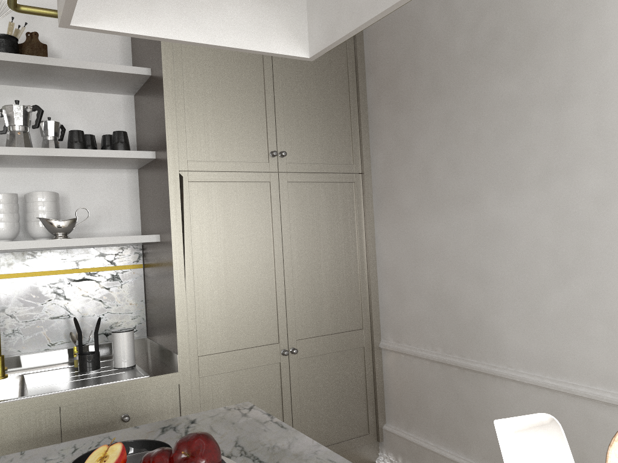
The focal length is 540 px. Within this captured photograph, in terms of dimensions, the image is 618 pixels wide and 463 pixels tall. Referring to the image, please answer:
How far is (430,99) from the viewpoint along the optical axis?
2.36m

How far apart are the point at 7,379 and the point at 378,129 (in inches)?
80.5

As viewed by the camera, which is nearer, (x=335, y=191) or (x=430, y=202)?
(x=430, y=202)

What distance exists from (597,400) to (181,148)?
5.97 ft

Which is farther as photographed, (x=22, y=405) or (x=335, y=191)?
(x=335, y=191)

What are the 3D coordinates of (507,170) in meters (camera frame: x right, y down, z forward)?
(0.75, -0.23, 2.02)

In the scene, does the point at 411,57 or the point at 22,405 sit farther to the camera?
the point at 411,57

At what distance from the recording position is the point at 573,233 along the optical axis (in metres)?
1.80

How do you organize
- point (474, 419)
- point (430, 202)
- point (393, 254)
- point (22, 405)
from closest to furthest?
point (22, 405)
point (474, 419)
point (430, 202)
point (393, 254)

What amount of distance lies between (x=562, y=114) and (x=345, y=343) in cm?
145

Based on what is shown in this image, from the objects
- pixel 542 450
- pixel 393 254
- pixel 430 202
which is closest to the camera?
pixel 542 450

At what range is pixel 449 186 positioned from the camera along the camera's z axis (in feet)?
7.49

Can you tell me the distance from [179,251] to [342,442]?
4.10ft

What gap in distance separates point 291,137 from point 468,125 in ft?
2.72

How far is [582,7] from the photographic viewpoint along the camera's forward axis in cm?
174

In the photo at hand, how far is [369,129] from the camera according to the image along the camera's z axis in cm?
275

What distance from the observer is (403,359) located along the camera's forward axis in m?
2.60

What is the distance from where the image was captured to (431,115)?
236cm

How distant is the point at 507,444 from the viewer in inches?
16.9

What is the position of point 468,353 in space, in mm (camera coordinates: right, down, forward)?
(664, 510, 2235)

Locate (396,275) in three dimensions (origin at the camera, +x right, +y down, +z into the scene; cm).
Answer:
(43, 21, 262)

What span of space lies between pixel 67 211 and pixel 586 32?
7.39ft

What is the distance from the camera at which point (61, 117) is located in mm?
2522
